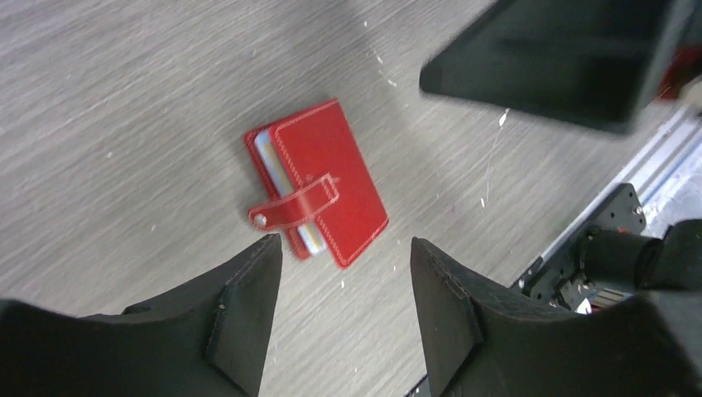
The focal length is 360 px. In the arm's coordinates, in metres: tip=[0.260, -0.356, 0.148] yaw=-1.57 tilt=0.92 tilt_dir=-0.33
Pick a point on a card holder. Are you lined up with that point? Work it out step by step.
Card holder: at (332, 200)
Going straight down, the gripper lands at: (294, 225)
Offset right in the image ≈ 0.026 m
Offset up in the image ≈ 0.015 m
Image right, in the arm's axes = (cos(yaw), sin(yaw)) = (cos(-1.57), sin(-1.57)) = (0.001, -1.000)
Image up, in the arm's axes = (-sin(yaw), cos(yaw)) = (1.000, 0.001)
Move = offset right × image right + offset up × image up = 0.026 × (0.001, -1.000) + 0.015 × (1.000, 0.001) = (0.015, -0.026) m
Goal = tip + move = (0.260, -0.356) + (0.015, -0.026) = (0.275, -0.382) m
Length of the move = √(0.015² + (-0.026)²) = 0.030 m
Lined up (within 0.02 m)? 0.030 ≥ 0.02, so no
